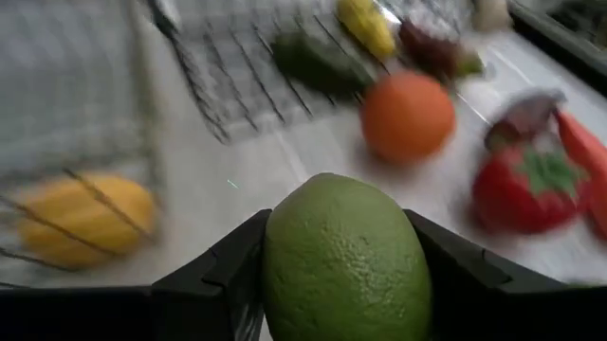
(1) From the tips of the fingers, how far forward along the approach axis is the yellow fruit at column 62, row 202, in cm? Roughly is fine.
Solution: ~7 centimeters
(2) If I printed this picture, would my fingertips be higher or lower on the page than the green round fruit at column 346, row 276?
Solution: higher
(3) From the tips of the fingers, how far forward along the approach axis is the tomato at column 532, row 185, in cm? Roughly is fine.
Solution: ~9 centimeters
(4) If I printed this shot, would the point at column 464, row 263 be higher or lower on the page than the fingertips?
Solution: lower
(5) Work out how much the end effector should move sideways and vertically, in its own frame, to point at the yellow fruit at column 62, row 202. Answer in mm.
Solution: left by 158 millimeters, then down by 26 millimeters
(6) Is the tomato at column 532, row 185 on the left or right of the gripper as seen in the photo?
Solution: right
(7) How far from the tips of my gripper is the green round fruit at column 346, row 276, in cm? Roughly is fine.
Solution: ~4 centimeters
